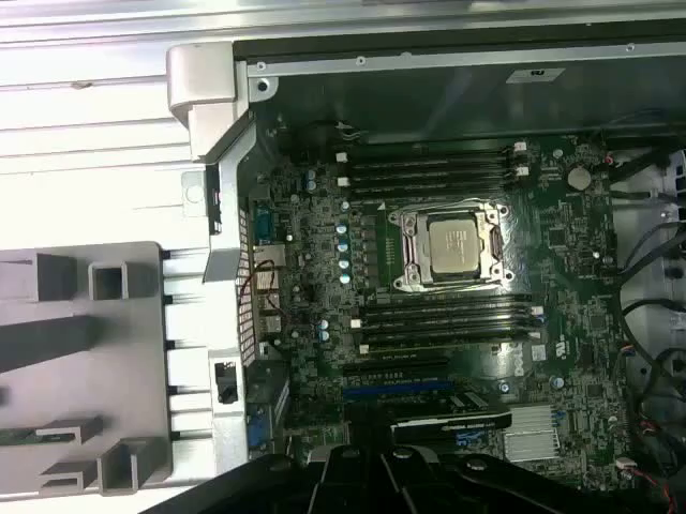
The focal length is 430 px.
- distance from camera to the grey fixture at [128, 365]? I need it in cm. Tell me briefly.
- The grey fixture at [128, 365] is at a depth of 36.3 cm.
- distance from camera to the spot at pixel [264, 393]? I need it in cm. Tell me briefly.
- The spot at pixel [264, 393] is at a depth of 26.6 cm.
- distance from camera to the spot at pixel [102, 449]? I need it in cm. Tell me briefly.
- The spot at pixel [102, 449] is at a depth of 35.9 cm.
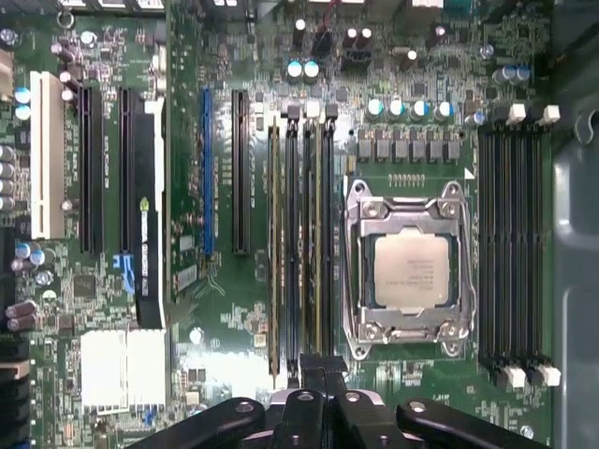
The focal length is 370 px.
- distance from camera to the spot at pixel [508, 41]? I need it in cm. Tell me briefly.
- The spot at pixel [508, 41] is at a depth of 22.1 cm.
- distance from camera to the silver processor socket at [407, 269]? I need it in cm. Tell me briefly.
- The silver processor socket at [407, 269] is at a depth of 20.9 cm.
- distance from camera to the spot at pixel [260, 239]? I need it in cm. Tell me briefly.
- The spot at pixel [260, 239] is at a depth of 21.0 cm.
